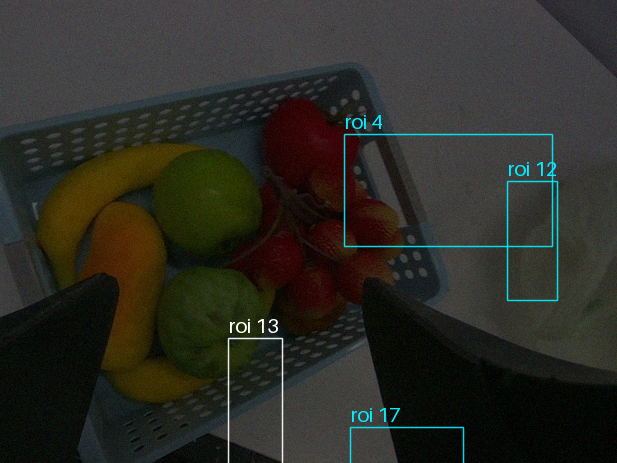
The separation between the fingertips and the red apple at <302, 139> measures 20.9 centimeters.
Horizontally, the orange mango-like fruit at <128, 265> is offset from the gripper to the left.
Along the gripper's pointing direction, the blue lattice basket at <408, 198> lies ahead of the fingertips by 16.1 centimeters.
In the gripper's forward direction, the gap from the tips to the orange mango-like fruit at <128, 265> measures 7.5 centimeters.
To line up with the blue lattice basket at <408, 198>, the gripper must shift right.
